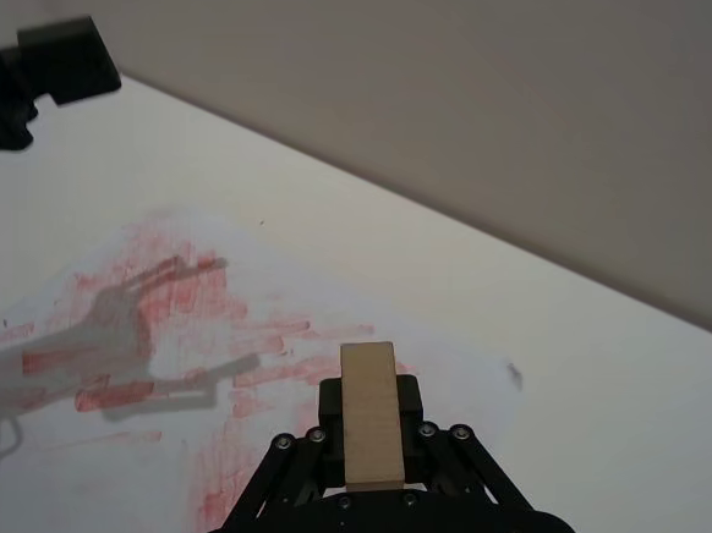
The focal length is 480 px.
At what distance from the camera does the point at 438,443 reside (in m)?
0.138

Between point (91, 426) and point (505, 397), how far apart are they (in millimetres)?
214

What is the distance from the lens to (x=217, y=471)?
22.7 centimetres

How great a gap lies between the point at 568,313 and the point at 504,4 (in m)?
0.173

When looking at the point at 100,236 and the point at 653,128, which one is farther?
the point at 100,236

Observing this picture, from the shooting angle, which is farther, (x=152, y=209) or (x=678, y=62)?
(x=152, y=209)

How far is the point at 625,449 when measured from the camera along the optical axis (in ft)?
0.760

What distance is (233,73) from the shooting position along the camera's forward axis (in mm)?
389

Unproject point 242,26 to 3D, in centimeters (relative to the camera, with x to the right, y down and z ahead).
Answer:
(-8.2, -17.5, 34.9)

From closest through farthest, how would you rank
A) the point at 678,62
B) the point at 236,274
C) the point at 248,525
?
the point at 248,525, the point at 678,62, the point at 236,274

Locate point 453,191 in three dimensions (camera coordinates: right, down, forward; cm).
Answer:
(6.7, -5.2, 33.3)

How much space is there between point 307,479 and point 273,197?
9.79 inches

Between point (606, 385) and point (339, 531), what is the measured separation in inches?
8.06

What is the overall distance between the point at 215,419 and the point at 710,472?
9.49 inches

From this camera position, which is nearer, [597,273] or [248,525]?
[248,525]

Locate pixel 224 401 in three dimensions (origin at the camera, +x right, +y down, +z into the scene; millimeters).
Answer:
(-68, 70, 250)

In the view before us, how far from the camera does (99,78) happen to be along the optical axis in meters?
0.150

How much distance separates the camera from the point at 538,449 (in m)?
0.233

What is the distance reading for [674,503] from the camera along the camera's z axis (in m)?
0.217

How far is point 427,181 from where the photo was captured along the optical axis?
34.1 centimetres

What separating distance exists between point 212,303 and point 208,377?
0.048 m

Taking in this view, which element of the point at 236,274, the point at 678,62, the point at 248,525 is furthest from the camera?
the point at 236,274

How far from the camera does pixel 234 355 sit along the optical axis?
0.267 meters
